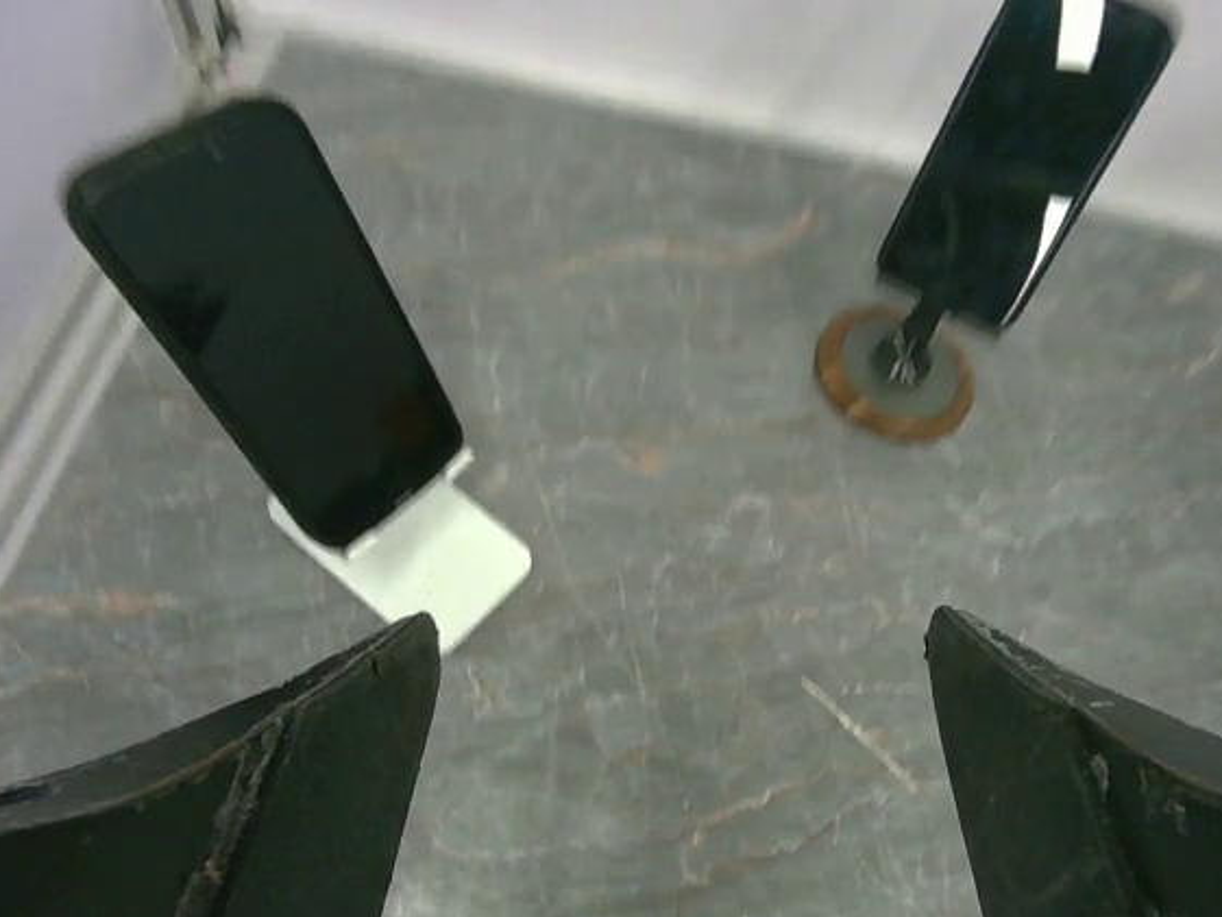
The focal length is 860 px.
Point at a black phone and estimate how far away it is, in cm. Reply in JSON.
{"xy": [216, 223], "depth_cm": 25.6}
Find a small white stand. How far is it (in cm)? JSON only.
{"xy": [441, 556], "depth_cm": 38.3}
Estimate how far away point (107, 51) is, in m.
0.478
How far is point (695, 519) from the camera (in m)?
0.424
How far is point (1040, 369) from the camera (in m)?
0.513
